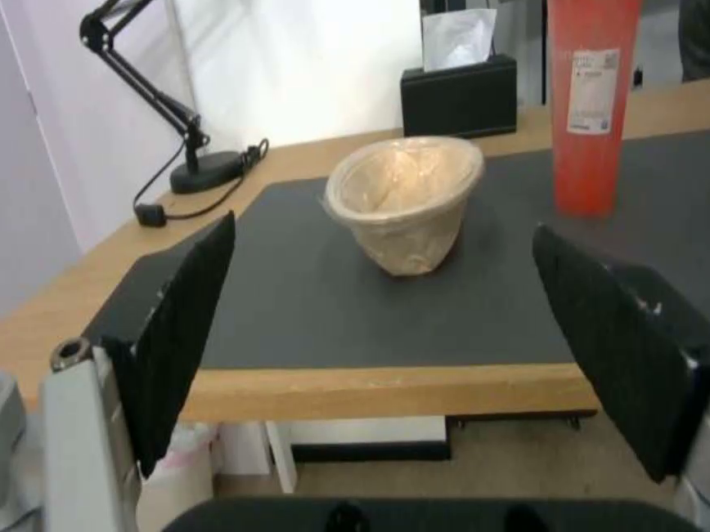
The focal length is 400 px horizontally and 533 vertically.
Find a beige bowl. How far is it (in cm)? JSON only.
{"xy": [399, 191], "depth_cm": 46.2}
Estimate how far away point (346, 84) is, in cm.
87.4
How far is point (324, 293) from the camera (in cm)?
38.5
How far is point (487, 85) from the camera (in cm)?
68.4
